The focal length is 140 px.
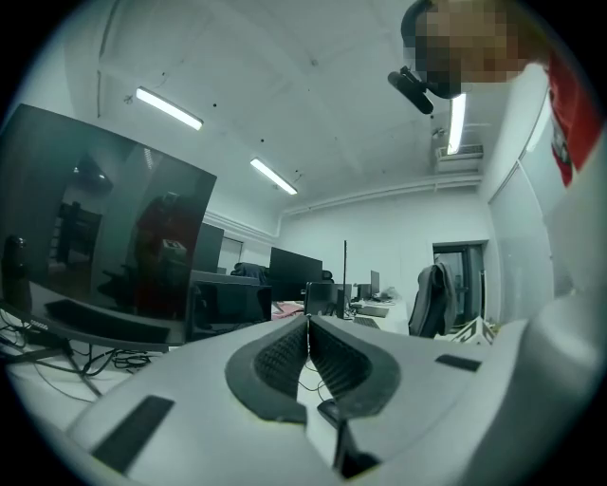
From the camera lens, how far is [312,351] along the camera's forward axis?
95 mm

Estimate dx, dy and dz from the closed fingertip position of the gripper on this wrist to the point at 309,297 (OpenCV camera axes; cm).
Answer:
(2.7, 29.1, 75.0)

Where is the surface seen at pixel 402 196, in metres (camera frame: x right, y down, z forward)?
(1.956, -0.905, 2.453)

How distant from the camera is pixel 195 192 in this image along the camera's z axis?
0.232 m

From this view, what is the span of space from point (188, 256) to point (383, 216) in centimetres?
300.5

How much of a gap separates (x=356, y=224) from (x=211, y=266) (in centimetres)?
277.0

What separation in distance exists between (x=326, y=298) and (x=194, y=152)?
11.503 feet

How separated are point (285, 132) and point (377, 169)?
6.286ft

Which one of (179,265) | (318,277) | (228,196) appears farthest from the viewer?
(228,196)

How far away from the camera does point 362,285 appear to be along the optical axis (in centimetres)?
180.3

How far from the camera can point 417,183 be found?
206.4 centimetres

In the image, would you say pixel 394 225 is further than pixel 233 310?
Yes

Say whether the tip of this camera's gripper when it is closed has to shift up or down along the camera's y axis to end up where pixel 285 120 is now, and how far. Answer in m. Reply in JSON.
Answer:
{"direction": "up", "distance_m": 2.094}

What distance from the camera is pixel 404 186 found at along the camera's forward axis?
2.199 meters

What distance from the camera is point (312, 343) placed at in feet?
0.316

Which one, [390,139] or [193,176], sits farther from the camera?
[390,139]

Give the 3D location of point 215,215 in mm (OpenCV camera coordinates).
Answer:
(-1904, -572, 2783)

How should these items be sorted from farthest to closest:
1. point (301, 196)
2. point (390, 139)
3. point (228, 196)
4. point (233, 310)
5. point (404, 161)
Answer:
point (301, 196), point (228, 196), point (404, 161), point (390, 139), point (233, 310)

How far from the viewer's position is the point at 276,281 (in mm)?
922

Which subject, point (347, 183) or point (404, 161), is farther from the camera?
point (347, 183)

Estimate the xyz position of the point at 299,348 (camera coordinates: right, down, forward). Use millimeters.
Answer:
(-3, 76, 89)

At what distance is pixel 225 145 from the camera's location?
7.808 ft

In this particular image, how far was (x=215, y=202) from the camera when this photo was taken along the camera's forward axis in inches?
108.60

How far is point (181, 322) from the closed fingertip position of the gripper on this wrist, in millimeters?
265

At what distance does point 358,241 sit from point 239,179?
310.8 cm

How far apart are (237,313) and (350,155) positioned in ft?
9.789

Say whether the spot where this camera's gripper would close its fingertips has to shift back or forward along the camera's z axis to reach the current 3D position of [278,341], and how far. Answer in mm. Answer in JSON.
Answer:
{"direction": "back", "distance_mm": 40}
